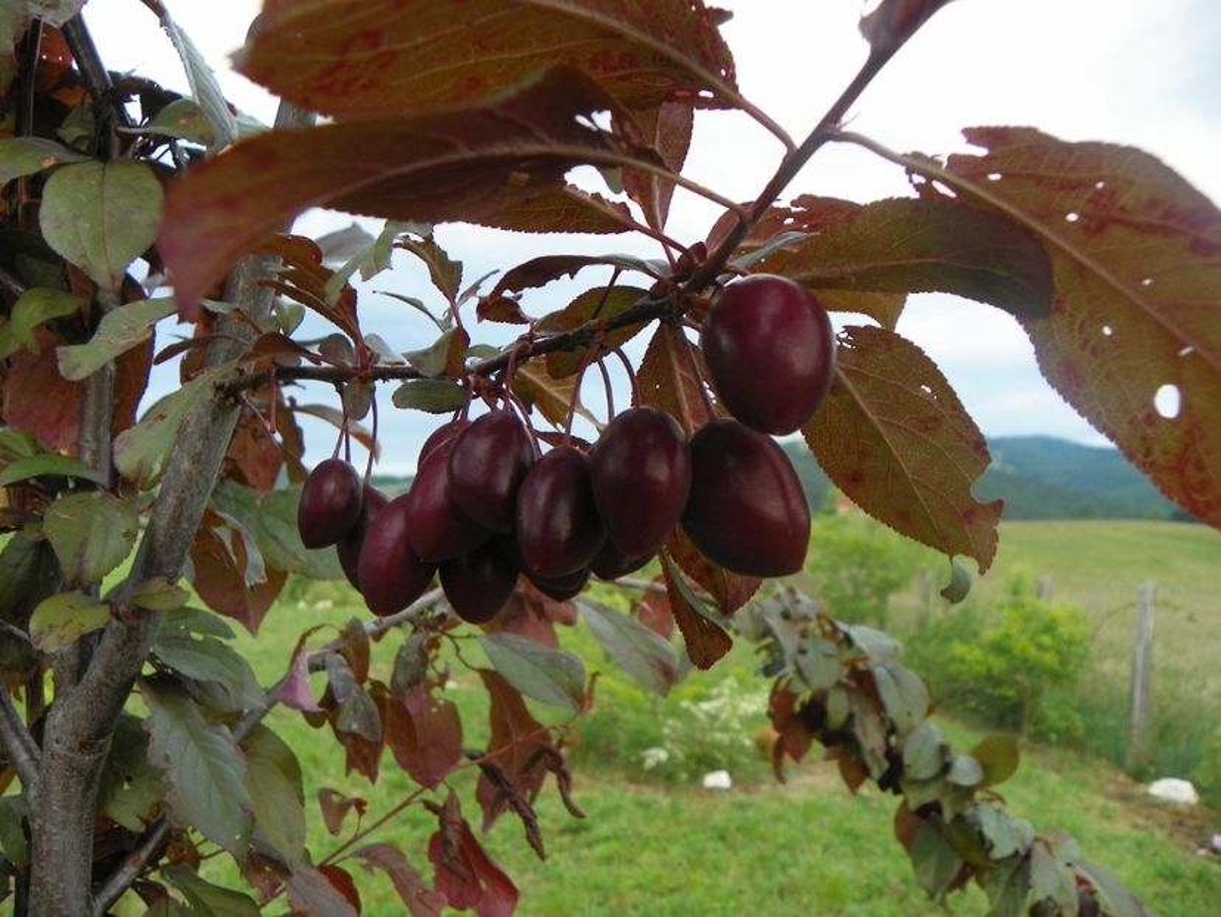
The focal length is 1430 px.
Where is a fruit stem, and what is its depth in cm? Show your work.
Position in the image: (372, 438)
Edge pixels: (367, 482), (375, 386)
Apparent span = √((375 − 367)² + (482 − 386)²) = 96 px
Physical span ≈ 2.5 cm
Distance = focal length × physical span ÷ apparent span = 1430 × 2.5 ÷ 96 = 37.2 cm
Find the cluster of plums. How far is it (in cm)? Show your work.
Position in the image: (599, 488)
Edge pixels: (342, 563), (829, 382)
Apparent span = √((829 − 342)² + (563 − 382)²) = 520 px
Physical span ≈ 10.1 cm
Distance = focal length × physical span ÷ apparent span = 1430 × 10.1 ÷ 520 = 27.8 cm
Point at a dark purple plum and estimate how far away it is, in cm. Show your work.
Position in the image: (769, 353)
Edge pixels: (752, 274), (786, 432)
Apparent span = √((786 − 752)² + (432 − 274)²) = 162 px
Physical span ≈ 2.9 cm
Distance = focal length × physical span ÷ apparent span = 1430 × 2.9 ÷ 162 = 25.6 cm
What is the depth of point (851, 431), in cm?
31.8
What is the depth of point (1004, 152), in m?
0.261
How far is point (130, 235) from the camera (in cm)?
38.6
